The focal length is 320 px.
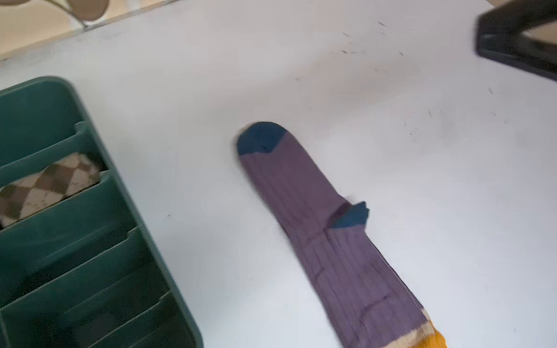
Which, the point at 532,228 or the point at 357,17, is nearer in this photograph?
the point at 532,228

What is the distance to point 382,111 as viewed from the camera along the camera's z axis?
455 millimetres

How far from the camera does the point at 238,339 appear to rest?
29.0cm

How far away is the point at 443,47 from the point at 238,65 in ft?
1.084

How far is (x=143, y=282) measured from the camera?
0.302 meters

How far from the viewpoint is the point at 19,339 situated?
0.224 meters

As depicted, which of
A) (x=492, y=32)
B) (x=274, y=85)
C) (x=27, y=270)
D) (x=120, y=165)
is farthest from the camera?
(x=274, y=85)

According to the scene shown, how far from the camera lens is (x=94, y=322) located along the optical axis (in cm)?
28.1

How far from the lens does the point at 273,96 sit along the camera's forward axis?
17.68 inches

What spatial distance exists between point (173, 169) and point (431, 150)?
0.332 m

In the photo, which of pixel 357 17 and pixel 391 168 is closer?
pixel 391 168

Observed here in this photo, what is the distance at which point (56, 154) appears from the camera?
297 millimetres

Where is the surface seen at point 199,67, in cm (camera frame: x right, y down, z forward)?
(-11.3, -13.9, 46.1)

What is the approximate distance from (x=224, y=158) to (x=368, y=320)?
0.773 ft

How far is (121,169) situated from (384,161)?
322 mm

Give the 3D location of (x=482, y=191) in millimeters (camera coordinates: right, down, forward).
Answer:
(256, 23, 407)

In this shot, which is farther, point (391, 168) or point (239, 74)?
point (239, 74)

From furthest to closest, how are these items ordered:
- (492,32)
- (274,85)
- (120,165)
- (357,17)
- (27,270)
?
(357,17)
(274,85)
(120,165)
(27,270)
(492,32)

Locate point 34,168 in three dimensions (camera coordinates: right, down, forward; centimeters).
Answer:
(-22.9, -0.4, 29.0)

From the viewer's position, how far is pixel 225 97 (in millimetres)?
439

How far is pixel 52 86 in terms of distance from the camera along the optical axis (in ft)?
1.027

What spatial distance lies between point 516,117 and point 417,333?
1.144 ft

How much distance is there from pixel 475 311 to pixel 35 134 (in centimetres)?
49.8
